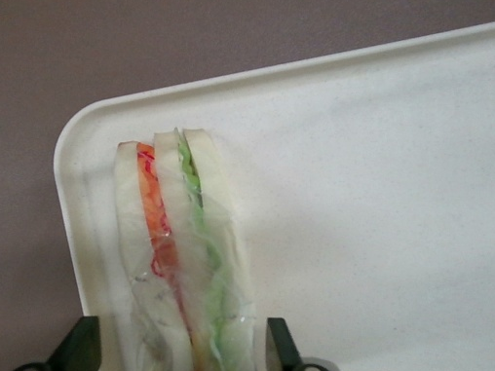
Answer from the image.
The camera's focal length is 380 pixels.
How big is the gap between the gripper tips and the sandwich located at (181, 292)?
30 mm
